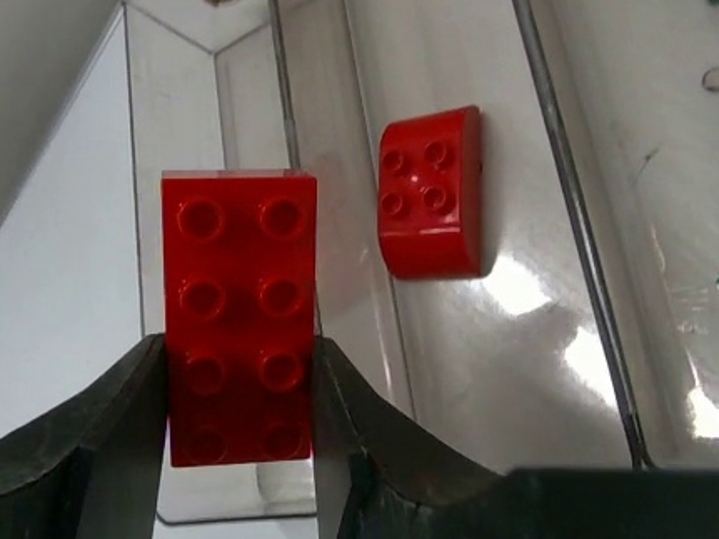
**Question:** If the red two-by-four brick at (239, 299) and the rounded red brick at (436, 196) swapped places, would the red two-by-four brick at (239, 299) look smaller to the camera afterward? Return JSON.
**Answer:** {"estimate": "yes"}

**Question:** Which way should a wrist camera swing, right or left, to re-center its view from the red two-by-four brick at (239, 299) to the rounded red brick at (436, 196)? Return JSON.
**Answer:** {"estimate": "right"}

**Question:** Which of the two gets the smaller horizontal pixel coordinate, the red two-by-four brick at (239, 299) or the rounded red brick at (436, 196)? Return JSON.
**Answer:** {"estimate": "the red two-by-four brick"}

